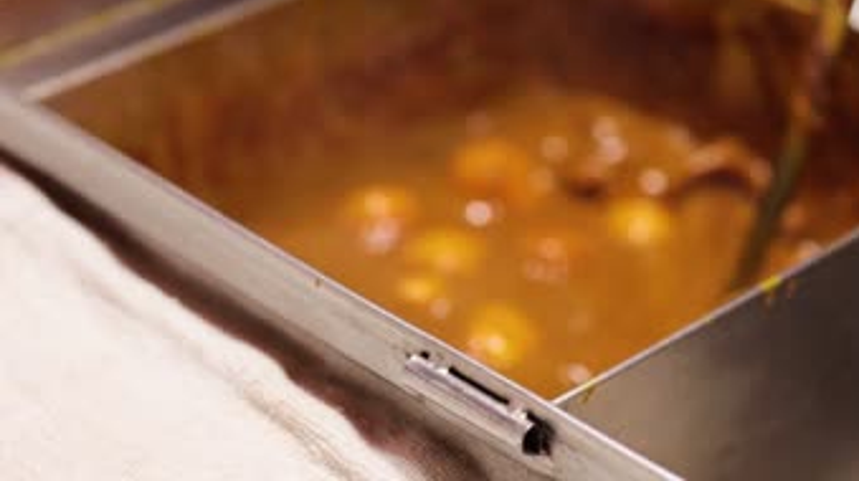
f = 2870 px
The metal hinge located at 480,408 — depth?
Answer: 103.0 cm
